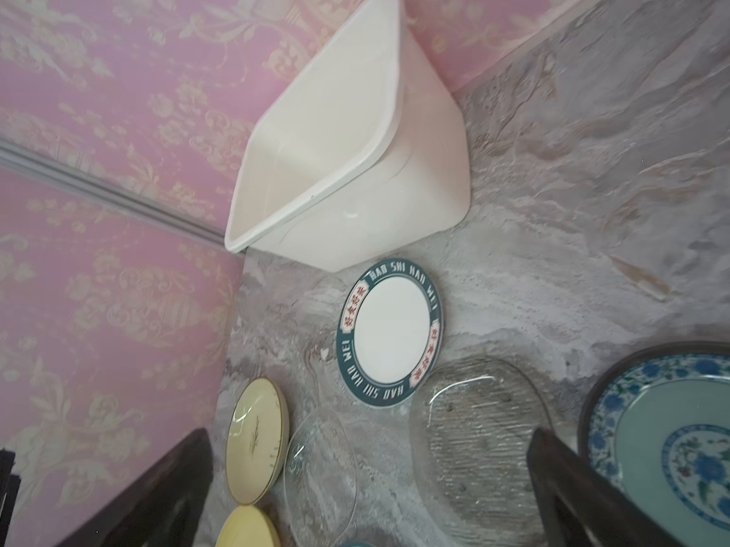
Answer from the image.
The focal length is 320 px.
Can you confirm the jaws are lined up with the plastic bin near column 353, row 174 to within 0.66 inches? No.
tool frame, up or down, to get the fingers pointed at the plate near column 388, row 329 down
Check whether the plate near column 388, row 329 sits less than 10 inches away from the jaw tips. No.
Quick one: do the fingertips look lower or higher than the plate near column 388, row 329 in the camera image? Lower.
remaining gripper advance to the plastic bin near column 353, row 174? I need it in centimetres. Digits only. 23.5
